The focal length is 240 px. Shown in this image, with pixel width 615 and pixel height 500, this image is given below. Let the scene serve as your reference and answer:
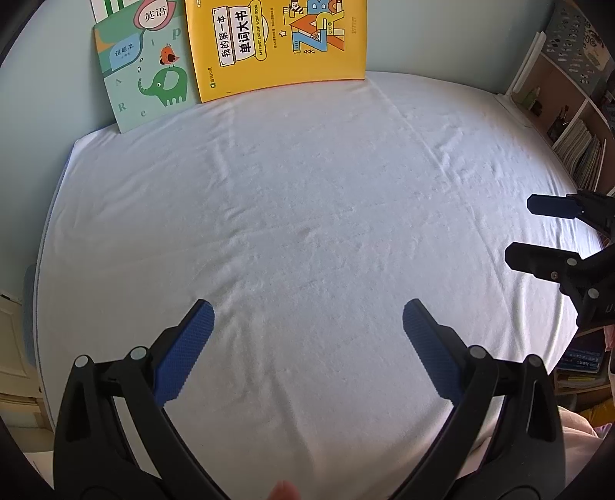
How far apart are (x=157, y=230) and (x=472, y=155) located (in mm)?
491

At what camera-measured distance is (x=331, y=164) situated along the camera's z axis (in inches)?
11.28

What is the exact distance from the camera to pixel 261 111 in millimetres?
334

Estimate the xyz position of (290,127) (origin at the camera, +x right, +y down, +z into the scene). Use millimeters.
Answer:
(-28, -172, 315)

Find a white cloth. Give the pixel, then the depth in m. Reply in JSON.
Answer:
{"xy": [300, 215], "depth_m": 0.271}

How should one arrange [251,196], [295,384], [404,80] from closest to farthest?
[295,384], [251,196], [404,80]

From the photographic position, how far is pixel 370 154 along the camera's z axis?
294 millimetres

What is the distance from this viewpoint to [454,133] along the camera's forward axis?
12.77 inches

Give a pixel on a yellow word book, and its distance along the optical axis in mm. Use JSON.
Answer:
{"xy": [277, 42], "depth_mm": 306}

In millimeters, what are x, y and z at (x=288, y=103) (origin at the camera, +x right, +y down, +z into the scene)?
(-34, -238, 347)

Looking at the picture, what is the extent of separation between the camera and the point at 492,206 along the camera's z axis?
256 millimetres

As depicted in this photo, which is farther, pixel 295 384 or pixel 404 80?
pixel 404 80

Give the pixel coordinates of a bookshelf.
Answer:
(577, 127)

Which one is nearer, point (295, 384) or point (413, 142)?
point (295, 384)

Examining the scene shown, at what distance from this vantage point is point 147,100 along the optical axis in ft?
1.006

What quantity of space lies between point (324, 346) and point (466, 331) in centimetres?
16.9

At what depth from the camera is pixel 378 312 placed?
23.4 cm

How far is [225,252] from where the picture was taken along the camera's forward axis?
0.262 metres

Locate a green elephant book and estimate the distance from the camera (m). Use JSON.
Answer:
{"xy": [146, 77], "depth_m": 0.268}

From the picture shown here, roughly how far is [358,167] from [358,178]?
0.018 metres

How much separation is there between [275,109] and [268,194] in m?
0.170
